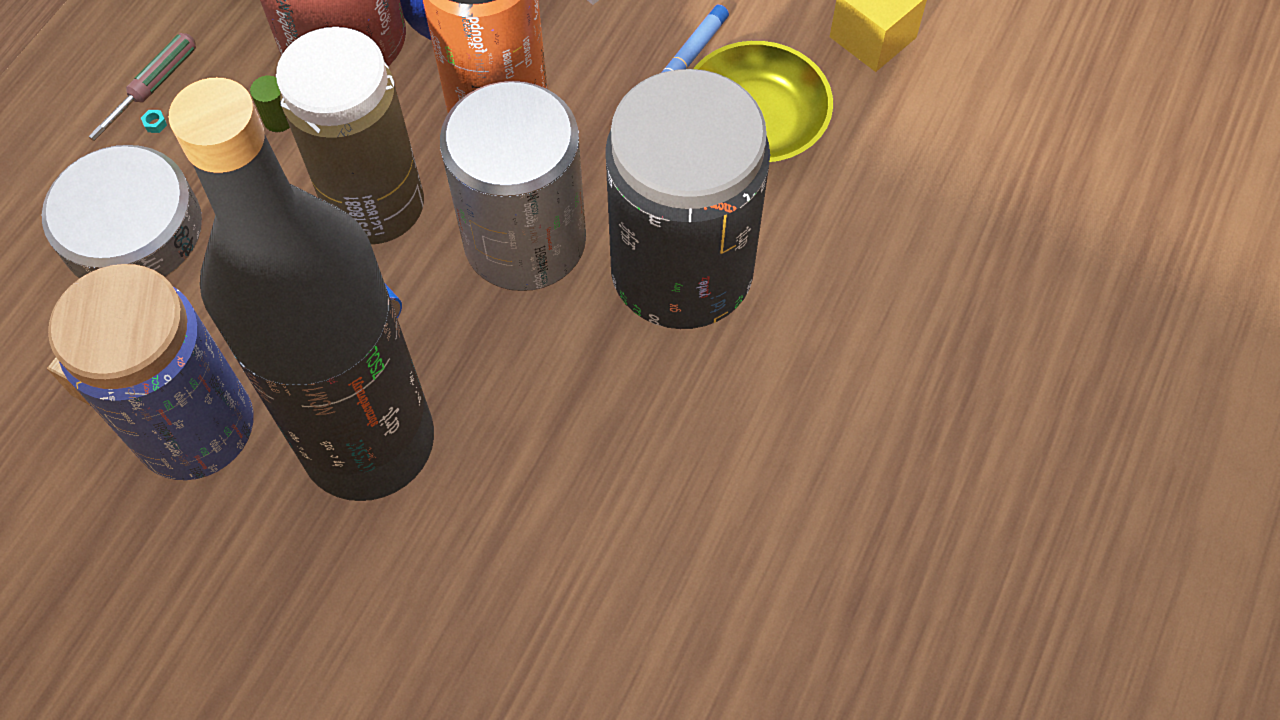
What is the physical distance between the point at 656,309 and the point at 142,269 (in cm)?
27.4

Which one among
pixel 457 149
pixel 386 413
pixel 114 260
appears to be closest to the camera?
pixel 386 413

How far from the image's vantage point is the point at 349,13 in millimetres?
801

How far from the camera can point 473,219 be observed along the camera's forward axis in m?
0.73

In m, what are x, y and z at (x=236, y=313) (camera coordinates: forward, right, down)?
(0.562, -0.169, -0.019)

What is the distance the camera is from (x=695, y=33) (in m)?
0.87

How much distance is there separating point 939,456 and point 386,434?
303 mm

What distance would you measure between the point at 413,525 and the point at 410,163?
0.21 meters

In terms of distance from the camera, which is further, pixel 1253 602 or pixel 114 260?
pixel 114 260

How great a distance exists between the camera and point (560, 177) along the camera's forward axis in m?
0.71

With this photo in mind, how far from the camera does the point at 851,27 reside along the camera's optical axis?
0.85 metres

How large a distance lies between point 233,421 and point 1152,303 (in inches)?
20.83

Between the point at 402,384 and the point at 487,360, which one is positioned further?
the point at 487,360

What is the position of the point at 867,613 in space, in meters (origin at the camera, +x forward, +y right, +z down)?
(0.707, 0.120, 0.134)

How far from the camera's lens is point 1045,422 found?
0.76m

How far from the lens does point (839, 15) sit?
85.4 cm

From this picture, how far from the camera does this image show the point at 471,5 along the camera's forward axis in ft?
2.39

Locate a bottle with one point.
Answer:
[302, 305]
